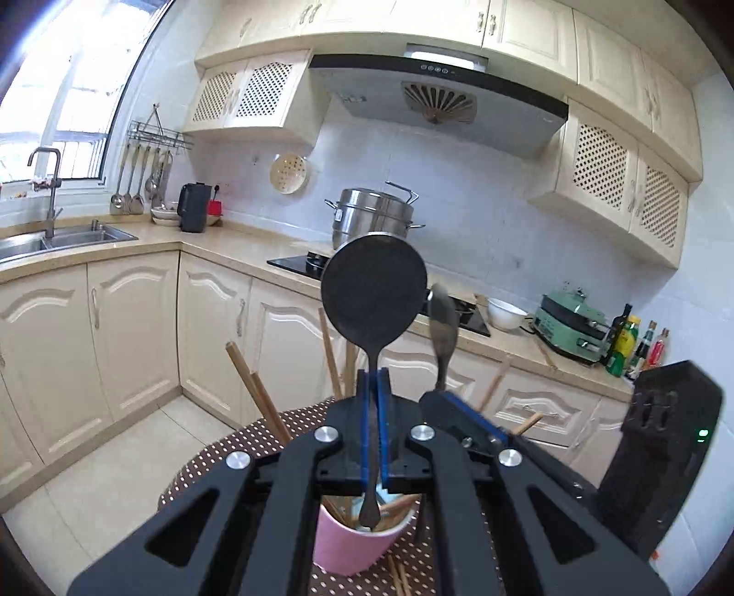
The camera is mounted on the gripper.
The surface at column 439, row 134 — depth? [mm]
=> 1113 mm
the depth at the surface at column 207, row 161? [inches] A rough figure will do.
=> 55 in
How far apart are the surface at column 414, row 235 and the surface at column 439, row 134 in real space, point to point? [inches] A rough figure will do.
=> 20 in
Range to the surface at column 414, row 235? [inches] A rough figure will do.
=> 49 in
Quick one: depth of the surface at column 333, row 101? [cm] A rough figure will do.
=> 119 cm
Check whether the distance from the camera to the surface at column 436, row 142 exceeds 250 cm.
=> no
